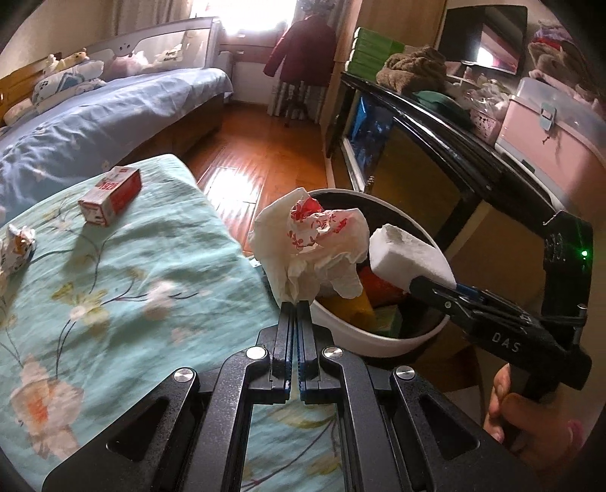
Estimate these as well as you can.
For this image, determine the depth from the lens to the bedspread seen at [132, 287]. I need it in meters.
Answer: Roughly 0.17 meters from the viewpoint.
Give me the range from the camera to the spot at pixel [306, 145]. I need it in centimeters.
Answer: Close to 169 centimeters.
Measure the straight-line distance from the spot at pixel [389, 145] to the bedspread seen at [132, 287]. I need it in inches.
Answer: 23 inches
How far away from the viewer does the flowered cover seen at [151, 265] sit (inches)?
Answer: Depth: 8 inches.
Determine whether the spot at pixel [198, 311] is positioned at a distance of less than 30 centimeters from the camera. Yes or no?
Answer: Yes
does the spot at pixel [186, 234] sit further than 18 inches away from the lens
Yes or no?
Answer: No
